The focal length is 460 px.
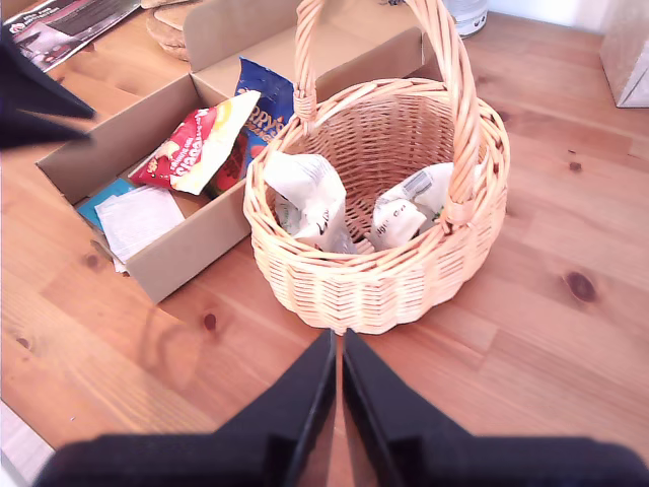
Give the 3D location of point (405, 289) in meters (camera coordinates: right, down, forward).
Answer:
(0.051, 0.030, 0.319)

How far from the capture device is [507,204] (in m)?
0.47

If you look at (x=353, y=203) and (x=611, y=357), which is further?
(x=353, y=203)

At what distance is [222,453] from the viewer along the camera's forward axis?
0.06m

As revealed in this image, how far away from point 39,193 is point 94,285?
7.02 inches

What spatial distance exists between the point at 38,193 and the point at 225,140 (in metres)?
0.26

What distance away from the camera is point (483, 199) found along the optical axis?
1.047ft

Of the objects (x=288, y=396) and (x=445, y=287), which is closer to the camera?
(x=288, y=396)

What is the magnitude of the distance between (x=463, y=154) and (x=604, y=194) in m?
0.28

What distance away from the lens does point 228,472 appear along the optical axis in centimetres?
5.3

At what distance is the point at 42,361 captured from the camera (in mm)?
418

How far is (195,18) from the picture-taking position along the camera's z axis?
537 mm

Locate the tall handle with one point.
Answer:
(451, 91)

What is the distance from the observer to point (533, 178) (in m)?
0.48

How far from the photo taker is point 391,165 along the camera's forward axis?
461mm

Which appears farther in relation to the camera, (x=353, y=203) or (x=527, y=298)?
(x=353, y=203)

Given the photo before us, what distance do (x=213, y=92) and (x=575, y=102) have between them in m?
0.43

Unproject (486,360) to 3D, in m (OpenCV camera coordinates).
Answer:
(0.125, 0.093, 0.373)
